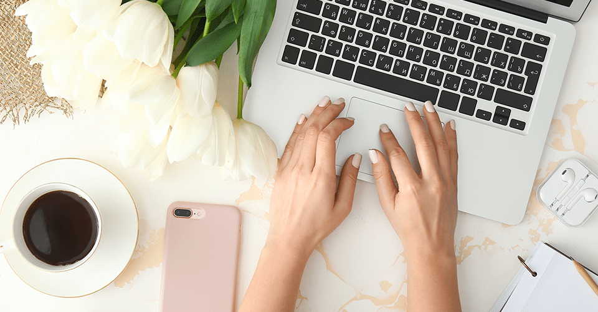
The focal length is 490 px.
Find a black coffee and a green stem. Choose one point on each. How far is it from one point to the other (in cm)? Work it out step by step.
Black coffee: at (60, 228), depth ≈ 50.7 cm
Green stem: at (240, 99), depth ≈ 47.7 cm
Gap in the image plane ≈ 23.0 cm
Depth gap = 50.7 - 47.7 = 3.0 cm
Total distance = sqrt(gap in the image plane^2 + depth gap^2) = sqrt(23.0^2 + 3.0^2) = 23.2 cm
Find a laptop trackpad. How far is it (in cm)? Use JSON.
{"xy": [371, 135], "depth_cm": 53.0}
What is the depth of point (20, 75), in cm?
51.7
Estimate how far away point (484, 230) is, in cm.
54.5
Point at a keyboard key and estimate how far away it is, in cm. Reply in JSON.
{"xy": [395, 85], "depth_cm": 51.9}
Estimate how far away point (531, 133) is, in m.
0.518
